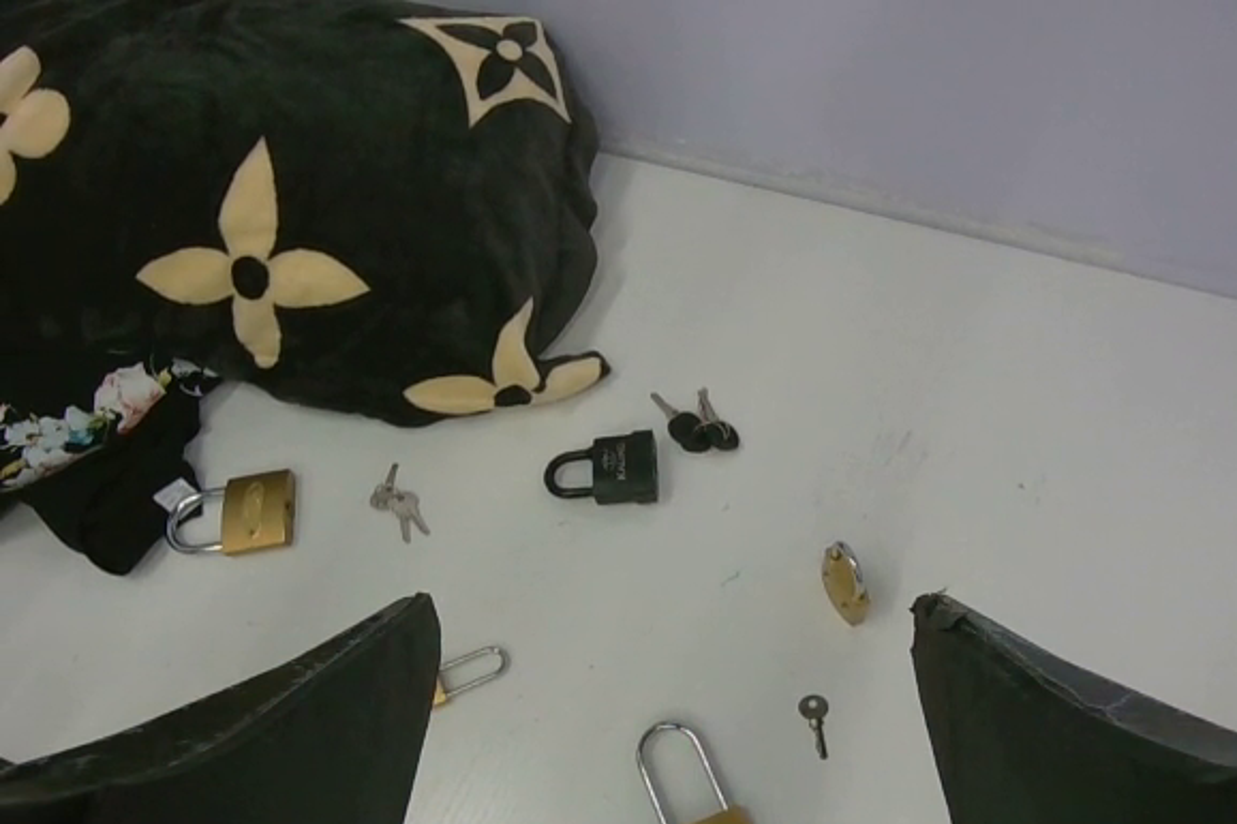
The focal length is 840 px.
What is the true length of the brass padlock at pixel (260, 501), not its size in pixels? Answer in a sentence. Based on the photo, the length of the brass padlock at pixel (260, 501) is estimated at 10.7 cm.
How much distance separates the camera from the brass padlock at pixel (260, 501)? Answer in a sentence. The brass padlock at pixel (260, 501) is at a depth of 64.9 cm.
What depth would a depth sensor at the camera report for the key at pixel (810, 707)? Answer in a sentence. The key at pixel (810, 707) is at a depth of 56.9 cm.
